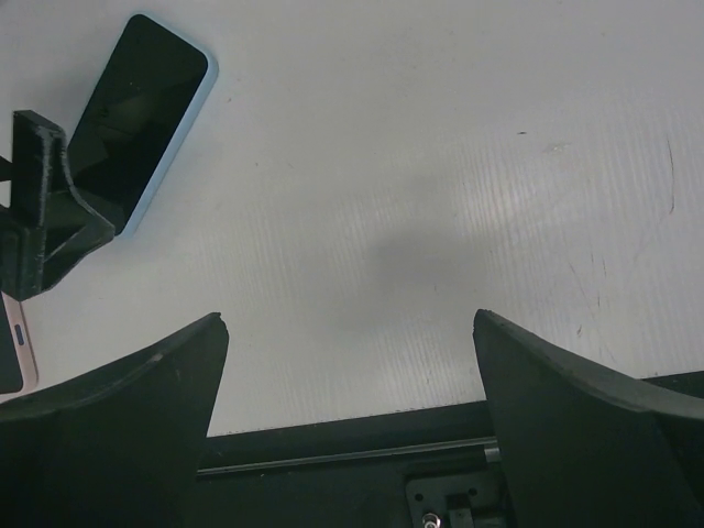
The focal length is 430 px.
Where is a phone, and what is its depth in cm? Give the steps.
Position in the image: (157, 79)
Endpoints: (88, 101), (178, 149)
Size in pixels = sqrt((178 - 88)^2 + (149 - 101)^2) = 102 px
Physical size: about 8.2 cm
Distance = focal length * physical size / size in pixels = 430 * 8.2 / 102 = 34.6 cm
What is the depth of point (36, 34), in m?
0.345
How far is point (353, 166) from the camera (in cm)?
31.1
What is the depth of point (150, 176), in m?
0.331
